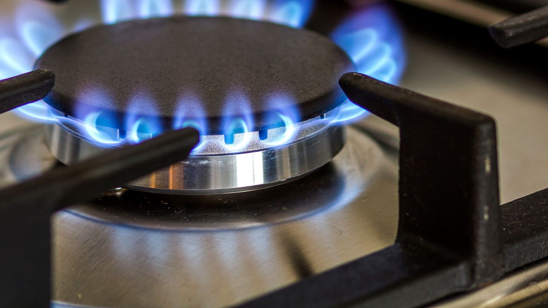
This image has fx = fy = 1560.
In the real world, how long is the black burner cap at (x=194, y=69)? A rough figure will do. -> Around 71 mm
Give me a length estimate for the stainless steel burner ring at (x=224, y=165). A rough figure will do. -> Around 61 mm
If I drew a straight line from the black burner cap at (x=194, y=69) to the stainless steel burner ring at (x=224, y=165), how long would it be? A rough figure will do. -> Around 29 mm
